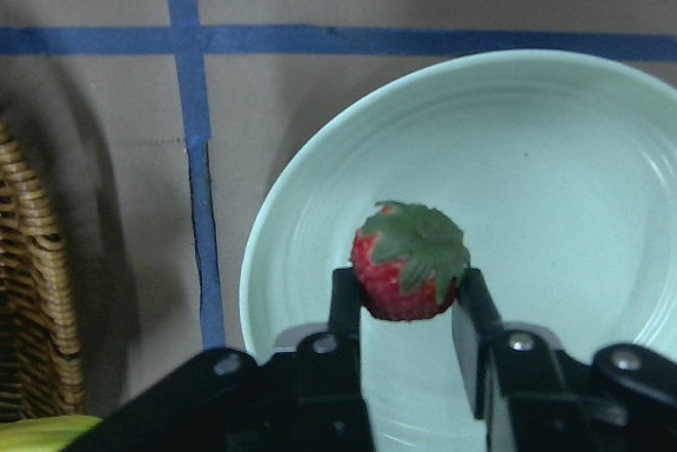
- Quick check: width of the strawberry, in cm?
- It measures about 3.1 cm.
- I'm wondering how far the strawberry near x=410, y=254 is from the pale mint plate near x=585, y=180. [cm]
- Approximately 10.2 cm.
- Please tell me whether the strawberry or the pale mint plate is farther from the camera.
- I think the pale mint plate.
